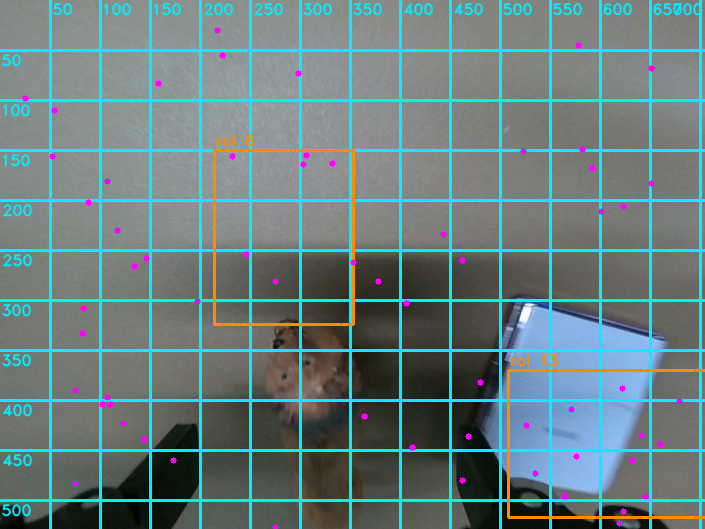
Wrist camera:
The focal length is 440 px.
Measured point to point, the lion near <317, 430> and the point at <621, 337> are 0.159m apart.
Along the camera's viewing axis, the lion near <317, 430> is 0.144m out.
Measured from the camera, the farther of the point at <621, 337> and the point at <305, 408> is the point at <621, 337>.
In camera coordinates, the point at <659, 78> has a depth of 0.202m.
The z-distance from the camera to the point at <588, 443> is 0.219m.
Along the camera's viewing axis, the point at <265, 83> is 0.187m out.
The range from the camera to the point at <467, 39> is 0.192m.
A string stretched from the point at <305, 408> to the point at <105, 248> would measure 0.121m.
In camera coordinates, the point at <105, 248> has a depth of 0.193m.
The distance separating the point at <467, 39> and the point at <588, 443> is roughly 0.203m.
